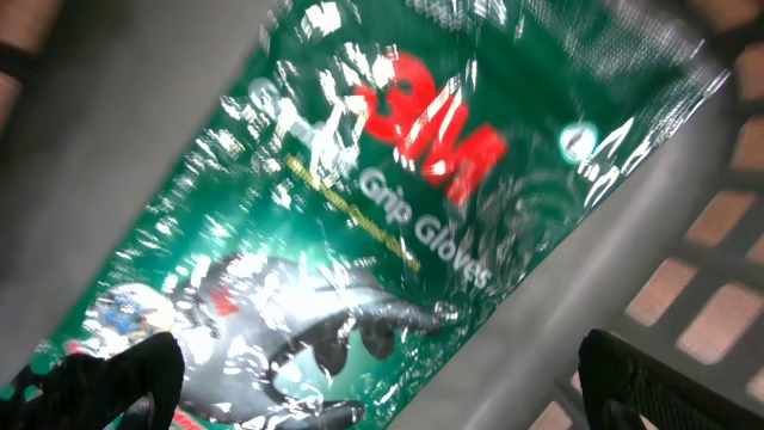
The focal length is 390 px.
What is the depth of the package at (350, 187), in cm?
14.9
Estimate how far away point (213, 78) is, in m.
0.14
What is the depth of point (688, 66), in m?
0.14
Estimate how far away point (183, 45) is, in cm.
13.5
